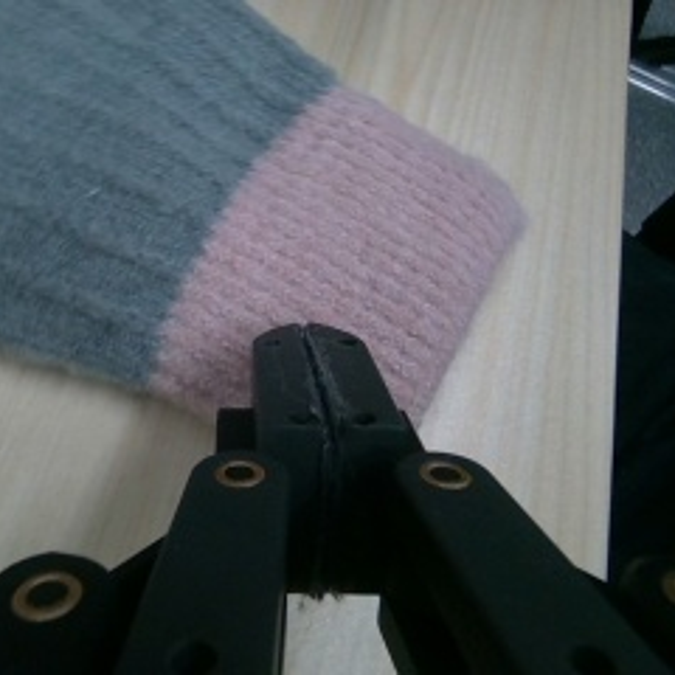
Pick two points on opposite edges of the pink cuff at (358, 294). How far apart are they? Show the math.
Actual size ≈ 6.0 cm
Opposite edges: (219, 222), (456, 346)
Size in pixels = √((456 - 219)² + (346 - 222)²) = 267 px
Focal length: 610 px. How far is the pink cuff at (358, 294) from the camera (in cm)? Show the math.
Distance from the camera = focal length × actual size / size in pixels = 610 × 6.0 / 267 = 13.7 cm
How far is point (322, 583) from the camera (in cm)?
7.8
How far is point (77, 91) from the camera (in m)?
0.138
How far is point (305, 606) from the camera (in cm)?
11.2
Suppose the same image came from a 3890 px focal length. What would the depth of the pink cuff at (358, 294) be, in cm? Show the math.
Distance from the camera = focal length × actual size / size in pixels = 3890 × 6.0 / 267 = 87.4 cm
